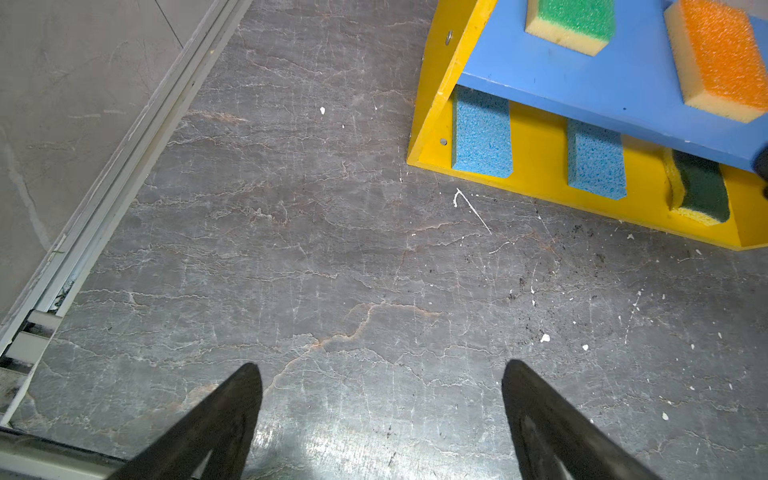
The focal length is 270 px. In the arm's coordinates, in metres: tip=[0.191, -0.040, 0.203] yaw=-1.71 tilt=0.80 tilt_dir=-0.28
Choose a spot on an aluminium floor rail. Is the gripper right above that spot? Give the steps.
Aluminium floor rail: at (104, 178)
Spot straight below the gripper: (352, 345)
Gap right in the picture ≈ -0.308 m
Gap up in the picture ≈ 0.181 m
Picture right, in the arm's axes = (cos(yaw), sin(yaw)) = (cos(-1.71), sin(-1.71)) = (-0.139, -0.990)
Picture up, in the arm's axes = (-sin(yaw), cos(yaw)) = (0.990, -0.139)
Move = gap right · picture right + gap up · picture up = -0.308 · (-0.139, -0.990) + 0.181 · (0.990, -0.139) = (0.222, 0.280) m
Goal = tip + move = (0.191, -0.040) + (0.222, 0.280) = (0.413, 0.240) m
Distance to move = √(0.222² + 0.280²) = 0.357 m
Lined up (within 0.02 m)? 0.357 ≥ 0.02, so no
